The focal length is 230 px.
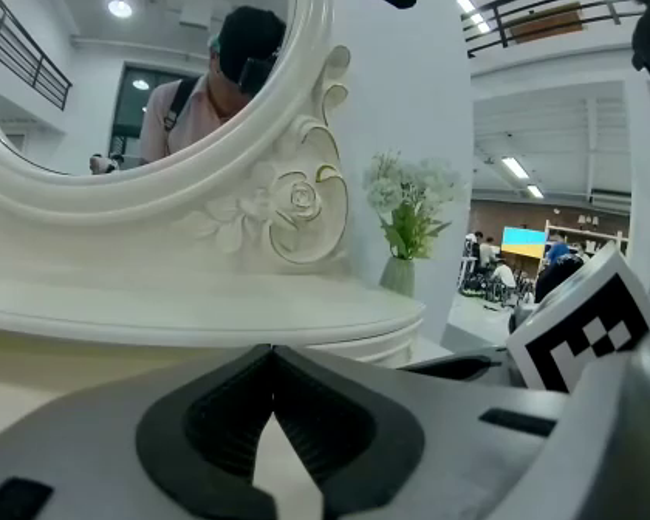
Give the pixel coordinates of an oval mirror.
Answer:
[133,22]

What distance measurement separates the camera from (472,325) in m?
3.336

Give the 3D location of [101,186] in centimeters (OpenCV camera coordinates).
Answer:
(-20.2, -6.4, 14.5)

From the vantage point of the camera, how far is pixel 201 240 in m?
0.229

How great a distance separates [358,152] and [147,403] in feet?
1.305

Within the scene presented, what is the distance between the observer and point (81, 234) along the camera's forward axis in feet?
0.490

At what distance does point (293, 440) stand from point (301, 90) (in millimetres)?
317

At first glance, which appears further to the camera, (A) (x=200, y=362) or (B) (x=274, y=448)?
(B) (x=274, y=448)

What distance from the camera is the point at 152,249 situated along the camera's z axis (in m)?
0.199

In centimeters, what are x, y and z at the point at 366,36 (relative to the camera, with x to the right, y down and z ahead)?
(10.0, -40.5, 32.8)

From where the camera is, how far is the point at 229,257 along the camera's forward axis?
25.1 cm

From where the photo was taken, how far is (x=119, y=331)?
4.23 inches

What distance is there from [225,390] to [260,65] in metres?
0.307

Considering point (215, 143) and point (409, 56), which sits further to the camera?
point (409, 56)

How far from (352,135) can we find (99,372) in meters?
0.452

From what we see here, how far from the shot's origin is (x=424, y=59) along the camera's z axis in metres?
0.447

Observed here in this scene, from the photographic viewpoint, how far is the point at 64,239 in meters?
0.140

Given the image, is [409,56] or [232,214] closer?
[232,214]
